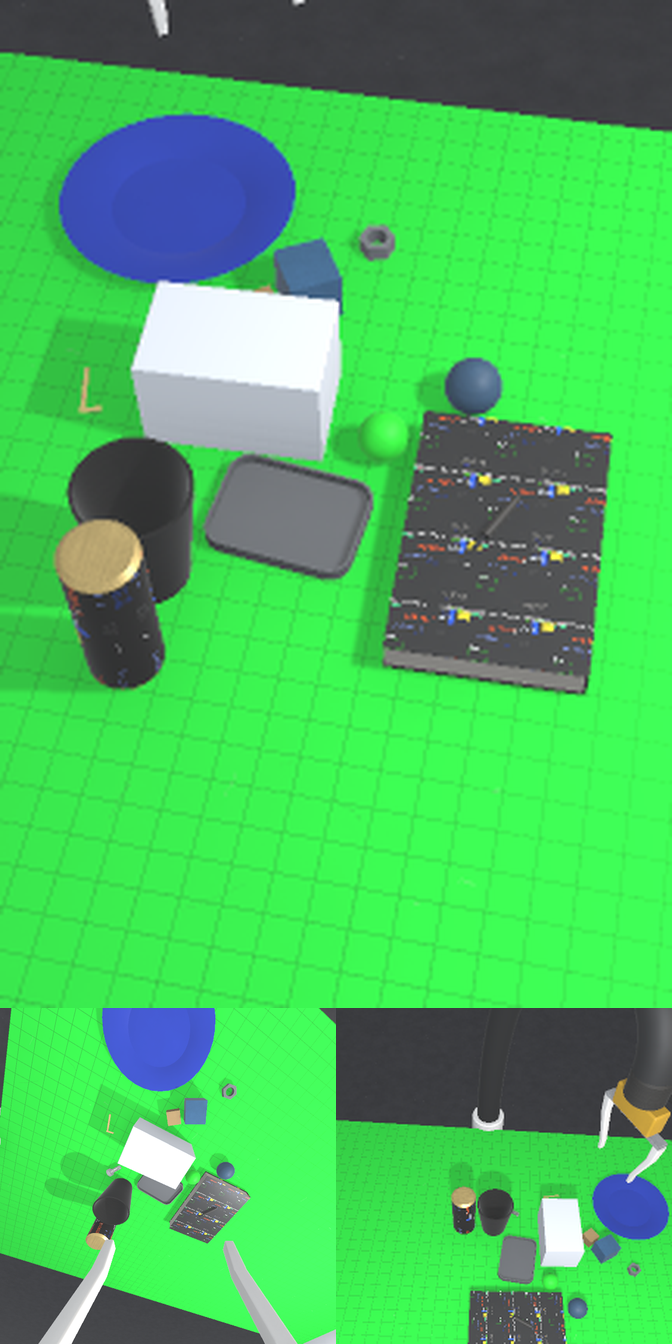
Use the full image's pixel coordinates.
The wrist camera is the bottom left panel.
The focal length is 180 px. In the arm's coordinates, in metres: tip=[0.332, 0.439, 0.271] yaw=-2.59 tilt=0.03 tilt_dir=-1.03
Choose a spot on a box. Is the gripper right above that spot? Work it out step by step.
Box: at (156, 1154)
Spot straight below the gripper: (169, 1129)
Offset right in the image ≈ -0.026 m
Offset up in the image ≈ -0.026 m
Image right, in the arm's axes = (cos(yaw), sin(yaw)) = (cos(-2.59), sin(-2.59)) = (-0.852, -0.524)
Image up, in the arm's axes = (-sin(yaw), cos(yaw)) = (0.524, -0.852)
Move = offset right × image right + offset up × image up = -0.026 × (-0.852, -0.524) + (-0.026) × (0.524, -0.852) = (0.009, 0.036) m
Target = tip + move = (0.332, 0.439) + (0.009, 0.036) = (0.341, 0.475) m
Length of the move = √(0.009² + 0.036²) = 0.037 m
Lined up (within 0.02 m)? 0.037 ≥ 0.02, so no
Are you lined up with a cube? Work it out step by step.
Cube: at (173, 1117)
Spot straight below the gripper: (169, 1129)
Offset right in the image ≈ 0.007 m
Offset up in the image ≈ 0.033 m
Image right, in the arm's axes = (cos(yaw), sin(yaw)) = (cos(-2.59), sin(-2.59)) = (-0.852, -0.524)
Image up, in the arm's axes = (-sin(yaw), cos(yaw)) = (0.524, -0.852)
Move = offset right × image right + offset up × image up = 0.007 × (-0.852, -0.524) + 0.033 × (0.524, -0.852) = (0.011, -0.032) m
Target = tip + move = (0.332, 0.439) + (0.011, -0.032) = (0.343, 0.407) m
Length of the move = √(0.011² + (-0.032)²) = 0.034 m
Lined up (within 0.02 m)? 0.034 ≥ 0.02, so no
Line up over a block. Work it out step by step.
Block: at (195, 1111)
Spot straight below the gripper: (169, 1129)
Offset right in the image ≈ 0.049 m
Offset up in the image ≈ 0.047 m
Image right, in the arm's axes = (cos(yaw), sin(yaw)) = (cos(-2.59), sin(-2.59)) = (-0.852, -0.524)
Image up, in the arm's axes = (-sin(yaw), cos(yaw)) = (0.524, -0.852)
Move = offset right × image right + offset up × image up = 0.049 × (-0.852, -0.524) + 0.047 × (0.524, -0.852) = (-0.017, -0.066) m
Target = tip + move = (0.332, 0.439) + (-0.017, -0.066) = (0.315, 0.373) m
Length of the move = √((-0.017)² + (-0.066)²) = 0.068 m
Lined up before moving (within 0.02 m)? 0.068 ≥ 0.02, so no
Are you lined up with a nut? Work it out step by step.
Nut: at (232, 1093)
Spot straight below the gripper: (169, 1129)
Offset right in the image ≈ 0.128 m
Offset up in the image ≈ 0.076 m
Image right, in the arm's axes = (cos(yaw), sin(yaw)) = (cos(-2.59), sin(-2.59)) = (-0.852, -0.524)
Image up, in the arm's axes = (-sin(yaw), cos(yaw)) = (0.524, -0.852)
Move = offset right × image right + offset up × image up = 0.128 × (-0.852, -0.524) + 0.076 × (0.524, -0.852) = (-0.069, -0.132) m
Target = tip + move = (0.332, 0.439) + (-0.069, -0.132) = (0.263, 0.307) m
Length of the move = √((-0.069)² + (-0.132)²) = 0.149 m
Lined up (within 0.02 m)? 0.149 ≥ 0.02, so no
